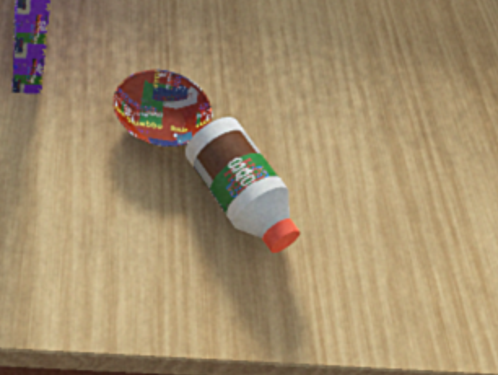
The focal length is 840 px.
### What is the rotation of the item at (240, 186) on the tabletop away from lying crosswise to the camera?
56 deg.

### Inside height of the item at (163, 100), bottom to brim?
2.2cm.

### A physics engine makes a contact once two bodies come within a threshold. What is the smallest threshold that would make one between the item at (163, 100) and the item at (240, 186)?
0.5cm.

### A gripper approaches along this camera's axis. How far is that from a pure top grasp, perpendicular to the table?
39 deg.

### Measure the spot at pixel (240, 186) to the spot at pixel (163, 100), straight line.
14.6cm.

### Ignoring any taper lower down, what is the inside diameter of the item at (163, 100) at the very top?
9.2cm.

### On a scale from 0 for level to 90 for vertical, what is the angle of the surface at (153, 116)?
0 deg.

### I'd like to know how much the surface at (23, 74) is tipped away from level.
90 deg.

